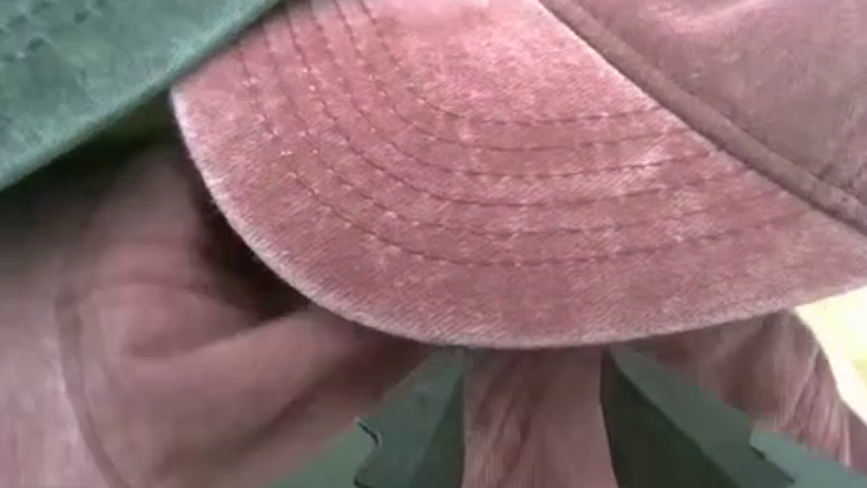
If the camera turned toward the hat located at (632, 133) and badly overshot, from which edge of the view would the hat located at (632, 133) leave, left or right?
left
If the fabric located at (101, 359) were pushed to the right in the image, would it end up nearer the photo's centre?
yes
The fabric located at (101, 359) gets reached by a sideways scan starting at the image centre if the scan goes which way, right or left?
left
